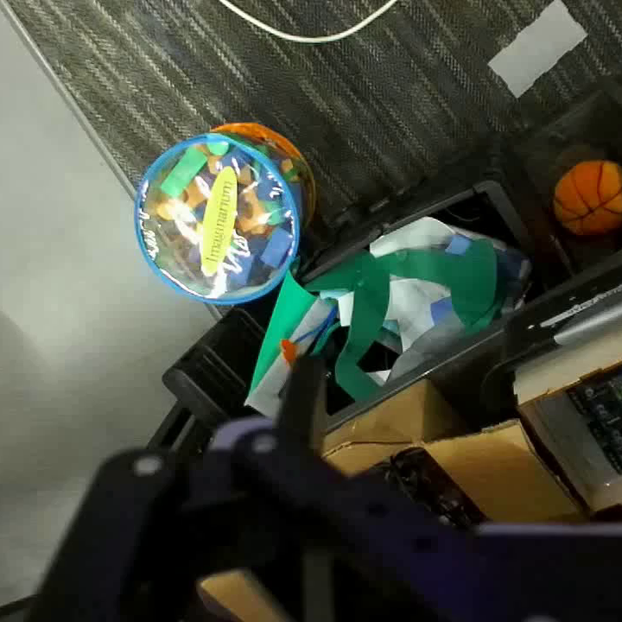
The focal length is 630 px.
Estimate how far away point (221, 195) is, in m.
1.222
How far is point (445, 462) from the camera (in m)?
0.601
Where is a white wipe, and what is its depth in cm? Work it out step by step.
Location: (549, 37)
Edge pixels: (521, 30), (553, 66)
Span in pixels = √((553 − 521)² + (66 − 30)²) = 48 px
Real span ≈ 9.6 cm
Distance from the camera = focal length × real span / span in pixels = 630 × 9.6 / 48 = 126.0 cm
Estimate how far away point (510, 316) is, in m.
0.683
